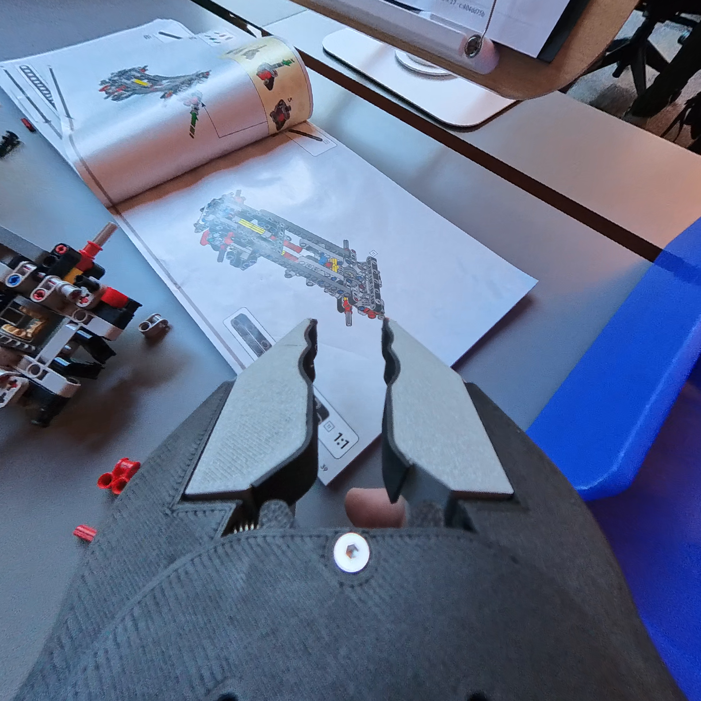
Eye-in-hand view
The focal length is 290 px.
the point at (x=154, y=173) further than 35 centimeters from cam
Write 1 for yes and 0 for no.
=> 0
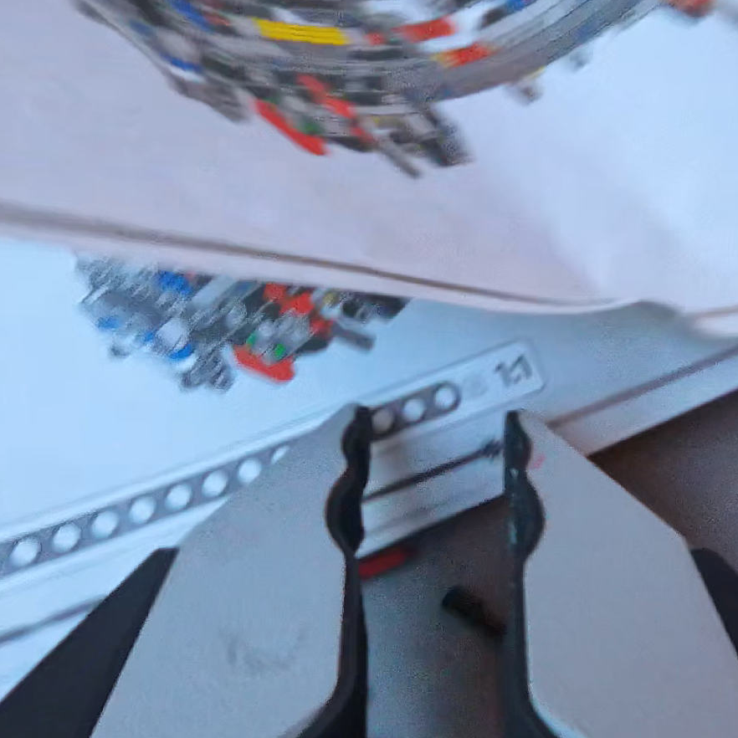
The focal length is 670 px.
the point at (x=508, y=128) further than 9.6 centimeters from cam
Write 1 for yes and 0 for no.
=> 1
